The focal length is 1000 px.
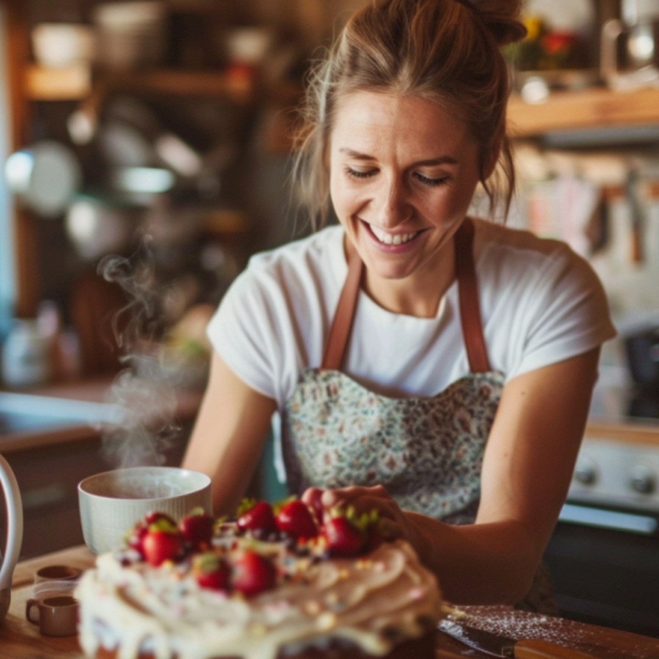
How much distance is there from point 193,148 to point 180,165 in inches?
4.4

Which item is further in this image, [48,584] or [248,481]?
[248,481]

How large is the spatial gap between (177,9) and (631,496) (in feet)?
7.47

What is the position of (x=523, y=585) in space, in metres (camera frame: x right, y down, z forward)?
(0.25, 0.32, 1.27)

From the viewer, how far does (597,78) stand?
2805mm

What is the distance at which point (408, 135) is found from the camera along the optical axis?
1.25 metres

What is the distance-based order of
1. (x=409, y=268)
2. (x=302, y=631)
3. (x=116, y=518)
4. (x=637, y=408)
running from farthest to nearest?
(x=637, y=408) > (x=409, y=268) > (x=116, y=518) > (x=302, y=631)

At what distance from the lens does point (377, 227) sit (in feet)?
4.28

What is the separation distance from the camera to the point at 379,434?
148cm

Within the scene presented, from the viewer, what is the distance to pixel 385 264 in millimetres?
1327

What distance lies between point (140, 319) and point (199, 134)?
2.27ft

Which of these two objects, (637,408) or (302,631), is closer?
(302,631)

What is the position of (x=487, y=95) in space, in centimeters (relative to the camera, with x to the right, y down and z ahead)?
(21, -31, 133)

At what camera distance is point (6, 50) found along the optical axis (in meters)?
3.17

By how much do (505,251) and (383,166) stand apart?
1.13 feet

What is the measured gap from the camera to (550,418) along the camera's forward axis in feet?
4.44

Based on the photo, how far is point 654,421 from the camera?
2.34 metres

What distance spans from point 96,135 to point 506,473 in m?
2.35

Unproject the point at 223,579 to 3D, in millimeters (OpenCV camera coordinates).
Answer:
(-87, 206, 824)

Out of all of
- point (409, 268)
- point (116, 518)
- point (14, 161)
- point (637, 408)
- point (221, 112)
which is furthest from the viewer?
point (221, 112)

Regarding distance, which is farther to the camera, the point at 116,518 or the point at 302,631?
the point at 116,518

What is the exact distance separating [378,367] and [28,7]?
2311 mm

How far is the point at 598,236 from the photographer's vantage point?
3100 millimetres
